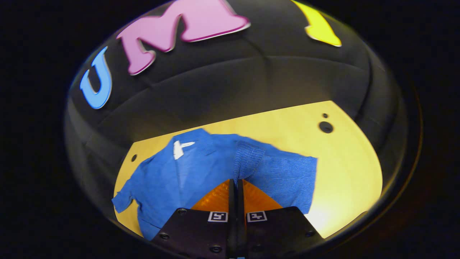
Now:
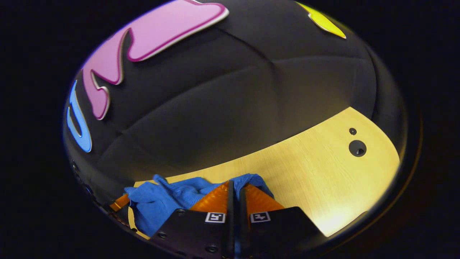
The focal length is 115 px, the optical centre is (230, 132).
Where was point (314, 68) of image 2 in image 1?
[295, 65]
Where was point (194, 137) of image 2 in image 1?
[209, 94]
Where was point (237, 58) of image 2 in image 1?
[247, 52]
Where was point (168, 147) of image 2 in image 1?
[186, 100]
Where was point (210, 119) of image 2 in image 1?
[223, 83]
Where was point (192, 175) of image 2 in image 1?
[194, 129]
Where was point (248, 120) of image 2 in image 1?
[246, 89]
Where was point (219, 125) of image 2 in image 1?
[227, 88]
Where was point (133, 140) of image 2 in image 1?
[159, 93]
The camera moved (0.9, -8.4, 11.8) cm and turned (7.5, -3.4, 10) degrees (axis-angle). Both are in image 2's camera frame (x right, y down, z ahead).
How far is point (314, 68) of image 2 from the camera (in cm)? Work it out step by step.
Match in image 1: (295, 65)
Lens distortion: too large to triangulate
Depth by eye: about 13.5 cm
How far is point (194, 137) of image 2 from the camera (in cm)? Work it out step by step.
Match in image 1: (209, 94)
Lens distortion: too large to triangulate
Depth by eye: about 22.0 cm
